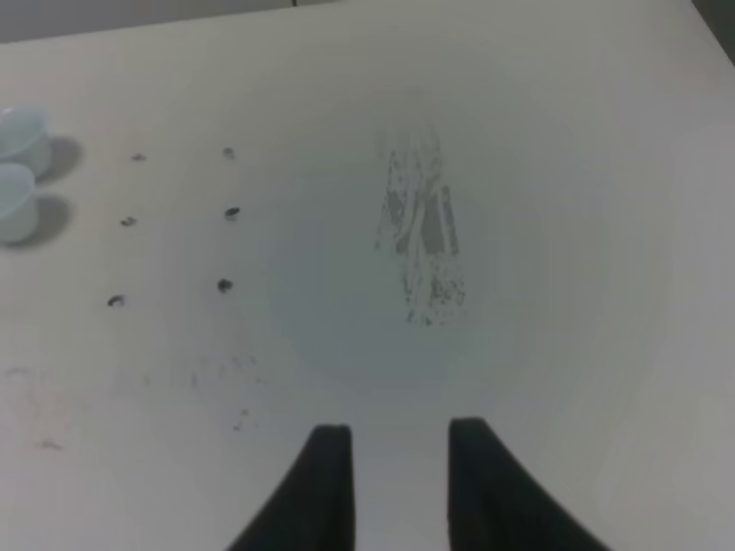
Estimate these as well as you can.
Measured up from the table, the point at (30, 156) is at 30 millimetres.
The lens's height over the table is 355 millimetres.
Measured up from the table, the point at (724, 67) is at 0 millimetres.
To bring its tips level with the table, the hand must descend 244 millimetres.
